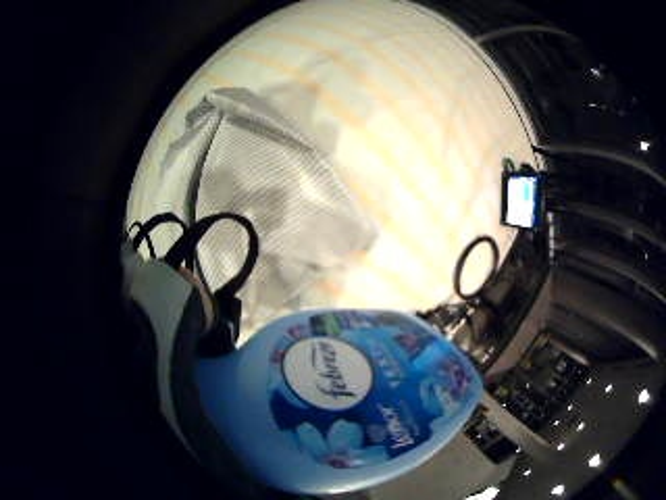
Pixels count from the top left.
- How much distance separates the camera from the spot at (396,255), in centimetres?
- 25.0 cm.
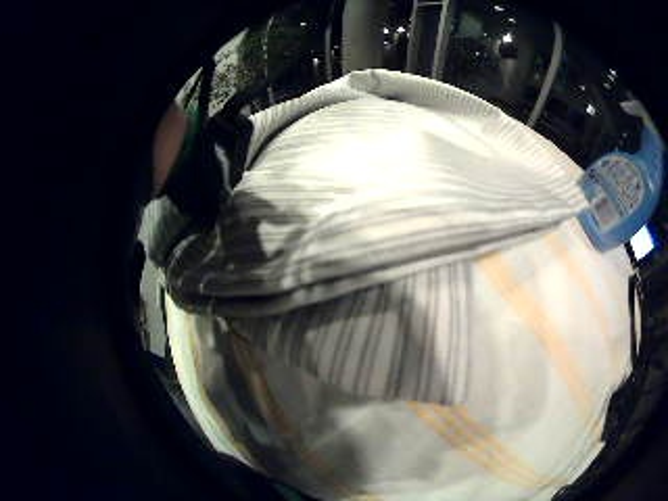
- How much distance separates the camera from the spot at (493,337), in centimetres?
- 6.9 cm.
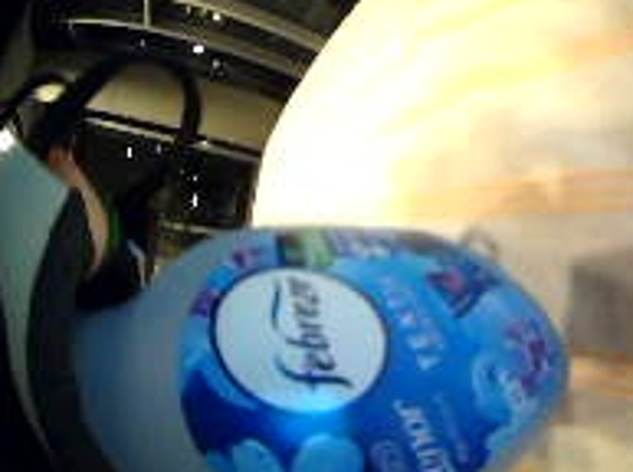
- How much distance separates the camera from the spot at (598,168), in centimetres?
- 5.7 cm.
